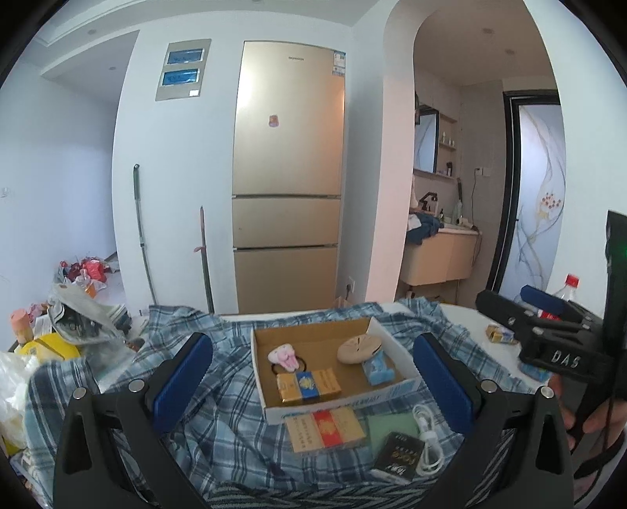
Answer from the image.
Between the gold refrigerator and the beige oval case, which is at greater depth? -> the gold refrigerator
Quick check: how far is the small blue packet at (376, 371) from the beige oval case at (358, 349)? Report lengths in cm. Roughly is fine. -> approximately 6 centimeters
